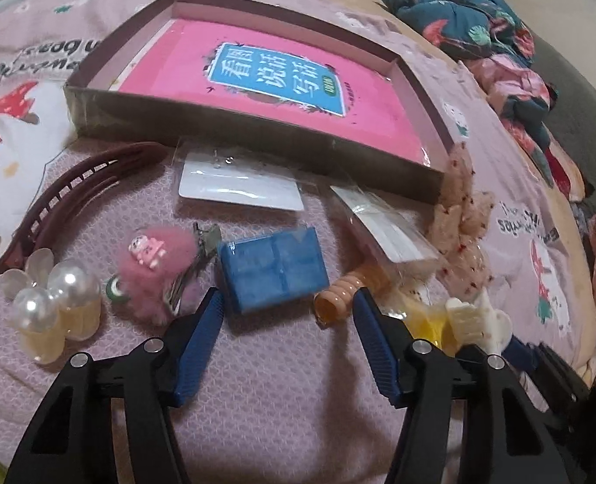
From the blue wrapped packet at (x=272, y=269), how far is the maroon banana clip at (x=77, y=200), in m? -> 0.098
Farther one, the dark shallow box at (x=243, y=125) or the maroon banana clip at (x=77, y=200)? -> dark shallow box
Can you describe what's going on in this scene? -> A dark gripper reaches over a pale, printed cloth scattered with small items, including hair accessories and a blue packet. Behind them sits a shallow box holding something bright pink with a blue label and Chinese writing. Some patterned fabric is bunched up in the upper right corner.
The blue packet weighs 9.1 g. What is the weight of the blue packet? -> The blue packet weighs 9.1 g.
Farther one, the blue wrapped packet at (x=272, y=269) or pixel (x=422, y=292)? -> pixel (x=422, y=292)
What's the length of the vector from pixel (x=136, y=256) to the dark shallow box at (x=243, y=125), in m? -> 0.086
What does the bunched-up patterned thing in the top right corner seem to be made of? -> Fabric.
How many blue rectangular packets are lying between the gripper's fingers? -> There is one blue packet.
